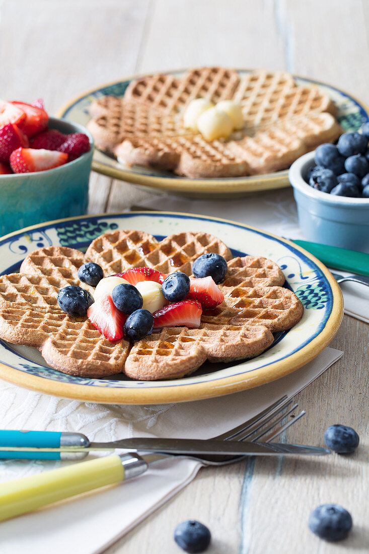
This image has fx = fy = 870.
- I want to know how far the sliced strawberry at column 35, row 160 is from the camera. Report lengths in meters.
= 0.49
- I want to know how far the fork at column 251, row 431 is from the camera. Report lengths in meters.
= 0.38
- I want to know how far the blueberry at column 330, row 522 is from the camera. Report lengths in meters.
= 0.35
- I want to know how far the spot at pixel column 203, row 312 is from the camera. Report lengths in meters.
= 0.43
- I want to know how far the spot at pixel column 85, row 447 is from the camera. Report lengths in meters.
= 0.37
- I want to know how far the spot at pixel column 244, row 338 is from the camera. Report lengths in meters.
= 0.40
